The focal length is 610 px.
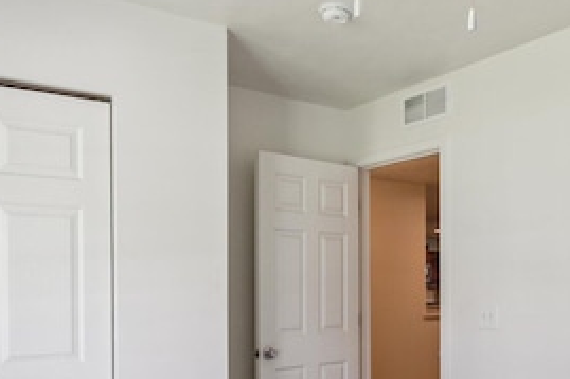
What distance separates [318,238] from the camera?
369cm

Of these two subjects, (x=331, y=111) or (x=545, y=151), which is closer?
(x=545, y=151)

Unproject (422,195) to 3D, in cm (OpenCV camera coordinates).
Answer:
(152, 8, 657)

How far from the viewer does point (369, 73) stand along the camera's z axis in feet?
11.2

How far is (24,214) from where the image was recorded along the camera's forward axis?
2.49 metres

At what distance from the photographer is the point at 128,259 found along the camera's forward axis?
260 centimetres

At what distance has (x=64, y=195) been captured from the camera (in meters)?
2.57

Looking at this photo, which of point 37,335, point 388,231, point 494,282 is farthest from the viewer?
point 388,231

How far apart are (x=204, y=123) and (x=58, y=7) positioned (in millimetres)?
677

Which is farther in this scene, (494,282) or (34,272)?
(494,282)

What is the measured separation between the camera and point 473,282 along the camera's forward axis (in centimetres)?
305

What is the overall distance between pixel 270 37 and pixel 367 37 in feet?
1.49

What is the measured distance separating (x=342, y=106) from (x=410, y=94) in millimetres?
583

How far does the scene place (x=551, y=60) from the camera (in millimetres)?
2803

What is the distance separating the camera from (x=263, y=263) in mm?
3487

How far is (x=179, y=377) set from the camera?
8.57ft

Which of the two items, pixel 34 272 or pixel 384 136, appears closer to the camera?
pixel 34 272

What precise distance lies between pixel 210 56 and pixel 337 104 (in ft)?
4.31

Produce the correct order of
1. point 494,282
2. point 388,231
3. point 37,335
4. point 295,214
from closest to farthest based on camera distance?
point 37,335, point 494,282, point 295,214, point 388,231

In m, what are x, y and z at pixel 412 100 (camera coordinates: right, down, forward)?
(0.75, -0.50, 3.60)

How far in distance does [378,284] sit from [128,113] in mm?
4004

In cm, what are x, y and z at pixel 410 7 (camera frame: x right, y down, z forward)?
(53, -73, 261)

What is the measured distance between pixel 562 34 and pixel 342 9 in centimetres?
103
